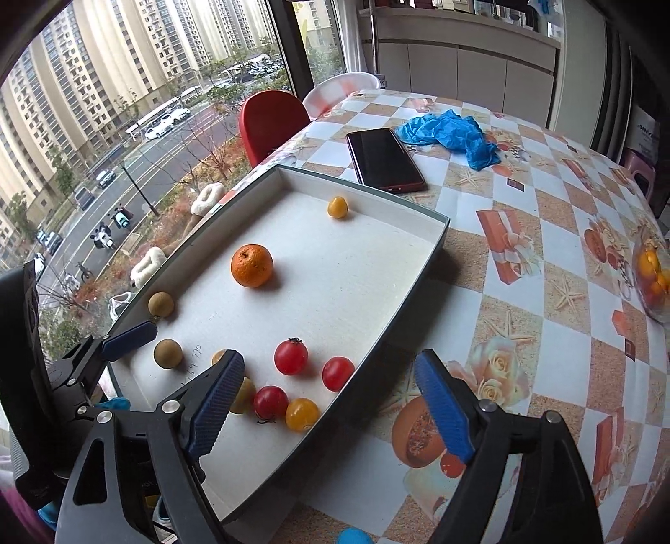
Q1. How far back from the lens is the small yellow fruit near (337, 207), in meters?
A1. approximately 0.245 meters

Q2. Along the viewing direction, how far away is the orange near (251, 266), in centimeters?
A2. approximately 20.2 centimeters

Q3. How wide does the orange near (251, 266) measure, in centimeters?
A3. approximately 3.7 centimeters

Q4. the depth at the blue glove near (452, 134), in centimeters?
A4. approximately 28.6 centimeters

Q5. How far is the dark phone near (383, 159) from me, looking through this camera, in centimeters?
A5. approximately 29.5 centimeters

